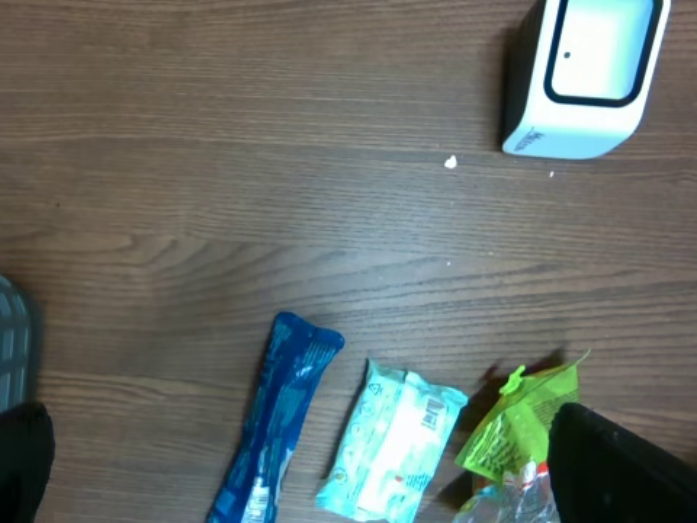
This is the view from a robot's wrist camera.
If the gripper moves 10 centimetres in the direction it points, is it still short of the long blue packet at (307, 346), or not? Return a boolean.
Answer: True
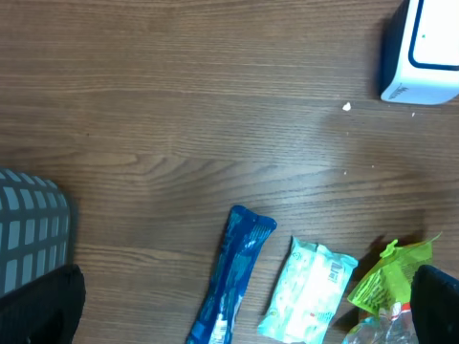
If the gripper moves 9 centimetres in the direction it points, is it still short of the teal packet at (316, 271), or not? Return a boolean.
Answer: True
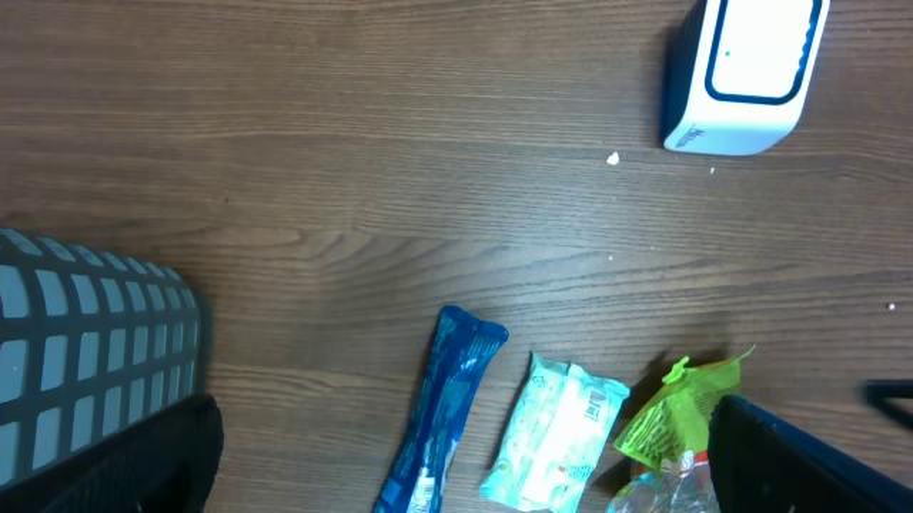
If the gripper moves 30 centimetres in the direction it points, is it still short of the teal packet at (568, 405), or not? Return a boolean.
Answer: False
